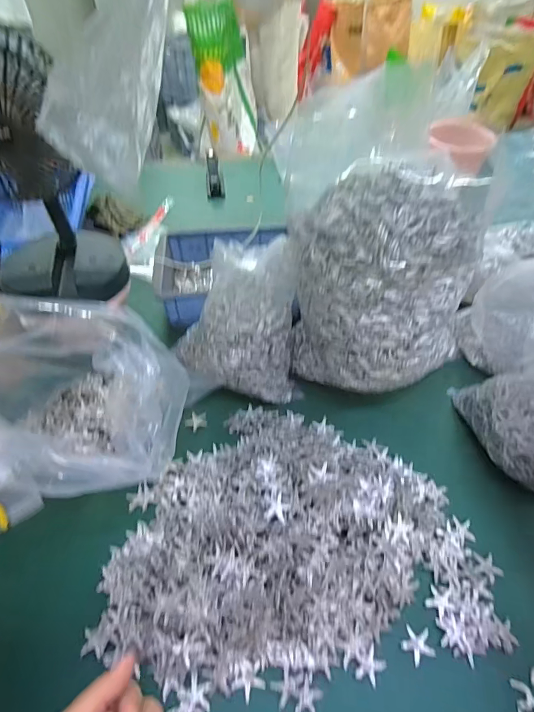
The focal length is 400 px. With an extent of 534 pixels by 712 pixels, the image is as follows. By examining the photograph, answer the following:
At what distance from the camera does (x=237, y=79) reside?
1.637 m

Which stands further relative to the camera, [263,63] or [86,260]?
[263,63]

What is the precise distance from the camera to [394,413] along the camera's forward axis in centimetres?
55.0

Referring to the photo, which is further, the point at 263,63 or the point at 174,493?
the point at 263,63

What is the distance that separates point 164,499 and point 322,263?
31.1 cm

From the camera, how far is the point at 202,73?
1.553 m

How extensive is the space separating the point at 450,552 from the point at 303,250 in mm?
350

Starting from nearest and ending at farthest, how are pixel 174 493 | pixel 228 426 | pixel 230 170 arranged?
pixel 174 493
pixel 228 426
pixel 230 170

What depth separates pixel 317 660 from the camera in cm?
33.9

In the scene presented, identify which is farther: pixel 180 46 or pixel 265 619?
pixel 180 46

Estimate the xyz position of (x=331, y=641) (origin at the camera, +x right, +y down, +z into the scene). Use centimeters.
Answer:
(5.9, 25.9, 34.9)

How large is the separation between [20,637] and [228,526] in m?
0.231

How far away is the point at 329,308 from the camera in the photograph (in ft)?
1.477

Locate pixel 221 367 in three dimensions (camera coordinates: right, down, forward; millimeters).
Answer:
(-55, 15, 502)

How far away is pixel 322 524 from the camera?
0.376 meters

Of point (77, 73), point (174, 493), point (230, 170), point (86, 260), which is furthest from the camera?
point (230, 170)

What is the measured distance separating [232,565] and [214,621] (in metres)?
0.047

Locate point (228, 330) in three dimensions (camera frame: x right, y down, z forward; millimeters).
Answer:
(-44, -28, 476)

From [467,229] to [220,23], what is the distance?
151.9 cm

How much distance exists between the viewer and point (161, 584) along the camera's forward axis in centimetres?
36.7

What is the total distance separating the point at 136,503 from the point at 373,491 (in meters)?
0.263

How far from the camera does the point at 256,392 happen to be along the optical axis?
1.694 feet

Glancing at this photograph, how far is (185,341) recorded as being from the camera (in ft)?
1.914
